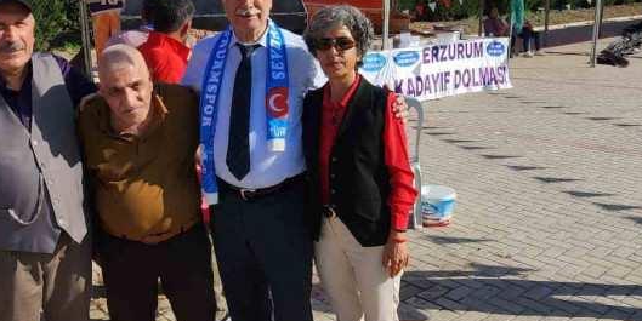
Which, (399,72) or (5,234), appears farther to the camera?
(399,72)

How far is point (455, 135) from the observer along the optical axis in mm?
8599

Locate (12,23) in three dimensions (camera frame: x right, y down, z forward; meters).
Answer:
(-1.11, -0.49, 2.35)

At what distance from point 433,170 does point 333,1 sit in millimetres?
8469

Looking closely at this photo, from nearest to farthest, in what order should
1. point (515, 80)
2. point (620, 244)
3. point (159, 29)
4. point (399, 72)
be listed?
point (159, 29) → point (620, 244) → point (399, 72) → point (515, 80)

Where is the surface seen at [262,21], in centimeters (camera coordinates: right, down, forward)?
(-22, -53, 252)

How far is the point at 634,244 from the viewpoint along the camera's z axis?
485 cm

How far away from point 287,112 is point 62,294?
1.17 meters

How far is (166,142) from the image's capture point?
250 cm

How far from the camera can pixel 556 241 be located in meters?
4.90

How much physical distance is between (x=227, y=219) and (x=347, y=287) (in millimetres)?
560

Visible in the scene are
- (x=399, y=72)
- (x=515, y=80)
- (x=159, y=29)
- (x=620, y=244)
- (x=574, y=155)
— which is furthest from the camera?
(x=515, y=80)

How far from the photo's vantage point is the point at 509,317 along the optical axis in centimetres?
378

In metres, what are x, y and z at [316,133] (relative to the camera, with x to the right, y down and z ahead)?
(-0.02, -0.10, 2.50)

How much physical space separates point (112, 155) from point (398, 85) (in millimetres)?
8314

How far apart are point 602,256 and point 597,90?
8.37 m

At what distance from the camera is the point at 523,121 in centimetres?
942

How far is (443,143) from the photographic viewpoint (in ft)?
26.8

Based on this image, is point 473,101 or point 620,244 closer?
point 620,244

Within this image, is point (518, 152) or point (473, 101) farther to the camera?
point (473, 101)

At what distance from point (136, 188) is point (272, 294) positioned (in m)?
0.68

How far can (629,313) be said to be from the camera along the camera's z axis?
12.5 ft

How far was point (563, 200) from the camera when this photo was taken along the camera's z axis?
5886mm
